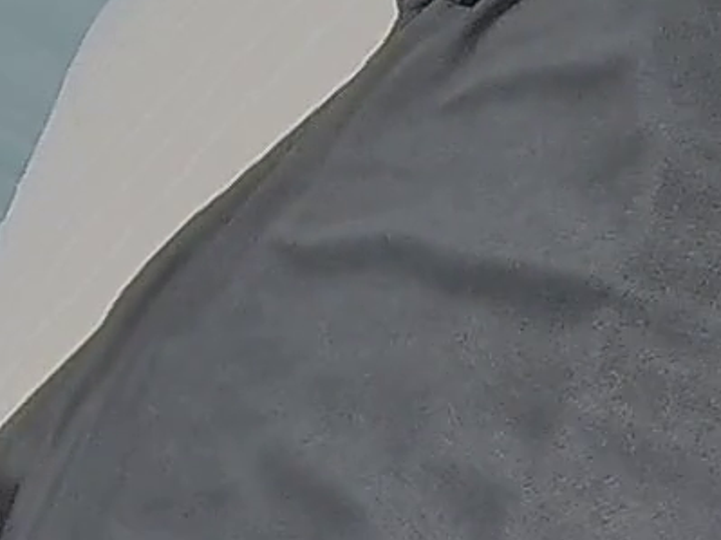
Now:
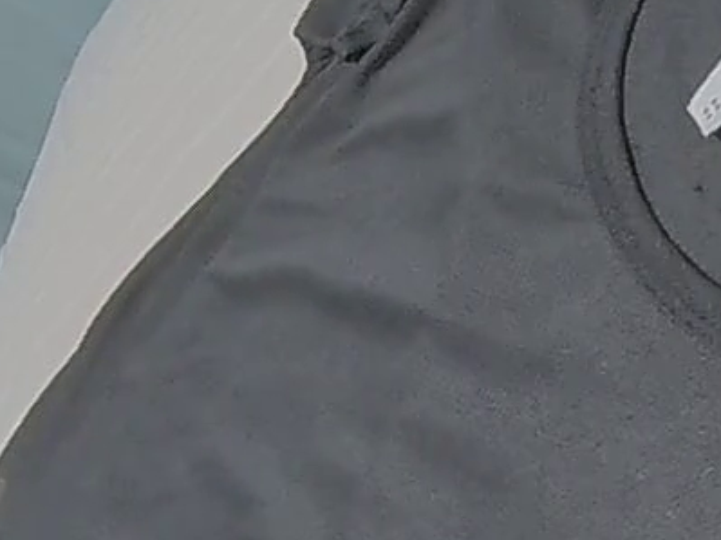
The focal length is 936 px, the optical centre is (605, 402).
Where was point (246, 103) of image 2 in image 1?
[309, 64]
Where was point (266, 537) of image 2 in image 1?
out of view
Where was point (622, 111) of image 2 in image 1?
out of view
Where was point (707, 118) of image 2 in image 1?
out of view
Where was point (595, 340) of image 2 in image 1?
out of view
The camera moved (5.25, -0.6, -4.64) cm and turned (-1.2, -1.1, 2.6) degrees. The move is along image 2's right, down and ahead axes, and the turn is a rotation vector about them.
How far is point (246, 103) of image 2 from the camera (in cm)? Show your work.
Match in image 1: (309, 64)
Lens distortion: too large to triangulate
Depth ≈ 49.9 cm
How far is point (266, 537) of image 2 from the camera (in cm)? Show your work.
Match in image 1: out of view, so can't triangulate
Depth ≈ 28.2 cm
